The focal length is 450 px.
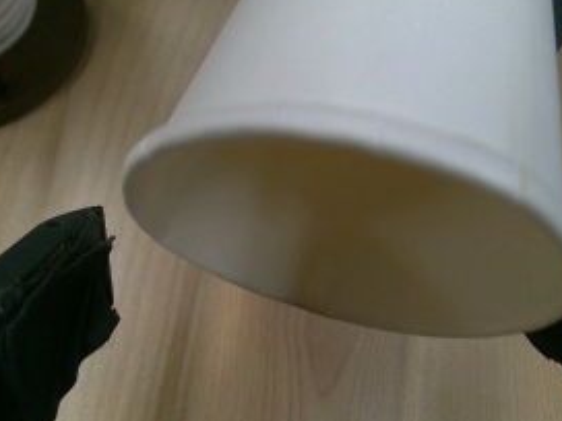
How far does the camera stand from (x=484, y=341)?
18.8cm

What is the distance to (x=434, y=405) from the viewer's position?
17.5 centimetres

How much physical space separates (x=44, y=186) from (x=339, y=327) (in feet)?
0.42

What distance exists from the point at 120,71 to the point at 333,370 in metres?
0.15

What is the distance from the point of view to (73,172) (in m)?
0.18

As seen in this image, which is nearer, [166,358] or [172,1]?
[166,358]

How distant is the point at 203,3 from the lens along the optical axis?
0.714 feet

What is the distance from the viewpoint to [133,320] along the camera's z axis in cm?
16.2

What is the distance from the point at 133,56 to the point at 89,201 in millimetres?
71

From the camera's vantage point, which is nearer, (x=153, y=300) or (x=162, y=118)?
(x=153, y=300)

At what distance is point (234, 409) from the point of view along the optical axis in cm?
15.9

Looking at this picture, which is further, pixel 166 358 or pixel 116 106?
pixel 116 106

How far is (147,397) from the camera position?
15.4cm

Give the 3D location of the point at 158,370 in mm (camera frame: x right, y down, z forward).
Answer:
(-44, 58, 158)

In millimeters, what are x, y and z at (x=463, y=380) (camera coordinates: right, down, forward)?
(73, 68, 180)

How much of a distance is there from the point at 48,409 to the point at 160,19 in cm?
18.5

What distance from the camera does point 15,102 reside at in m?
0.17
